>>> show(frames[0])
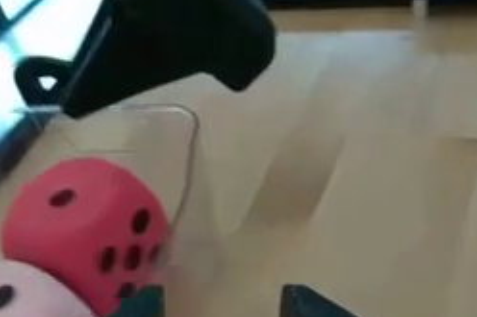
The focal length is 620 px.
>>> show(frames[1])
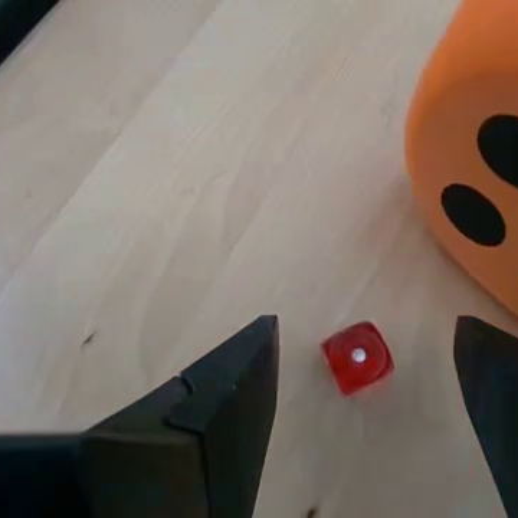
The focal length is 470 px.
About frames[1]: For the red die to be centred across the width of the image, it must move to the left.
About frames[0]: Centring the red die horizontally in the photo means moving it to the right.
